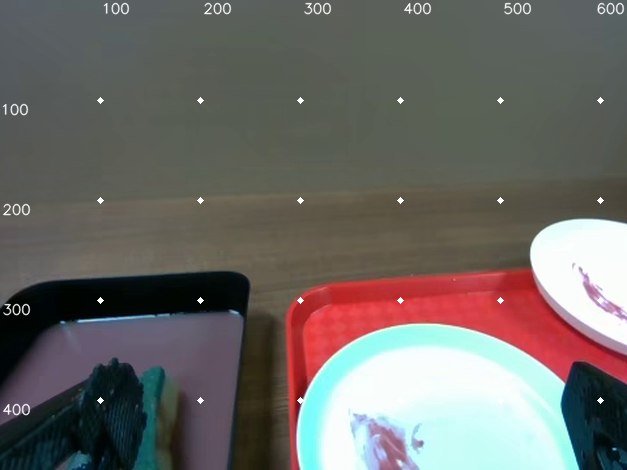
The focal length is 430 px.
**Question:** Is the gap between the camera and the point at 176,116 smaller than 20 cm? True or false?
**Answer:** False

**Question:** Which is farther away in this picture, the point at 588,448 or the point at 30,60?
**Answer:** The point at 30,60

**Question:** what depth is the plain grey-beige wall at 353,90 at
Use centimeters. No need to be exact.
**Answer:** About 55 cm

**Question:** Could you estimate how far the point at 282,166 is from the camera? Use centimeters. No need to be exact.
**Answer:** About 59 cm

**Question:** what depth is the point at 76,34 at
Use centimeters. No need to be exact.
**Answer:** About 49 cm

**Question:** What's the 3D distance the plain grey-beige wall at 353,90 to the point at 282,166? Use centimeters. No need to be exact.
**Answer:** About 14 cm

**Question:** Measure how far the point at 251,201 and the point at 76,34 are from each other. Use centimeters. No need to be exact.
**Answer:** About 27 cm

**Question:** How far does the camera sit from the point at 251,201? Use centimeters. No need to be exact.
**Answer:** About 58 cm

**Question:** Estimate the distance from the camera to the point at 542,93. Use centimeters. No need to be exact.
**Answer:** About 57 cm

